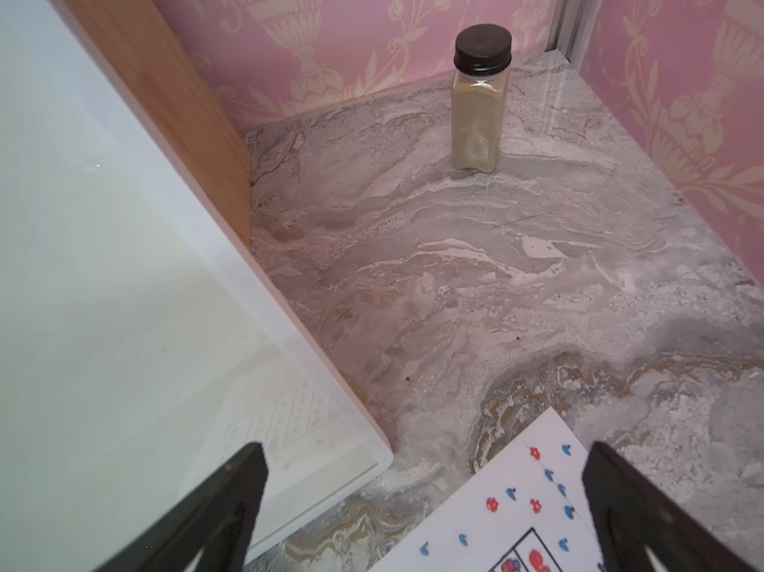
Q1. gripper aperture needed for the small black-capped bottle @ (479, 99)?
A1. 4.4 centimetres

